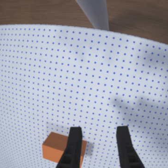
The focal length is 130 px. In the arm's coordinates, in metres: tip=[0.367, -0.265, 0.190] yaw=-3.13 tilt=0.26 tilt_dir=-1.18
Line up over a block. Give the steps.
Block: pixel (58, 147)
Where the gripper would land: (105, 96)
Offset right in the image ~ -0.070 m
Offset up in the image ~ -0.073 m
Image right, in the arm's axes = (cos(yaw), sin(yaw)) = (cos(-3.13), sin(-3.13)) = (-1.000, -0.012)
Image up, in the arm's axes = (-sin(yaw), cos(yaw)) = (0.012, -1.000)
Move = offset right * image right + offset up * image up = -0.070 * (-1.000, -0.012) + (-0.073) * (0.012, -1.000) = (0.069, 0.074) m
Goal = tip + move = (0.367, -0.265) + (0.069, 0.074) = (0.436, -0.191) m
Distance to move = sqrt(0.069**2 + 0.074**2) = 0.101 m
Lined up already (within 0.02 m)? 0.101 >= 0.02, so no
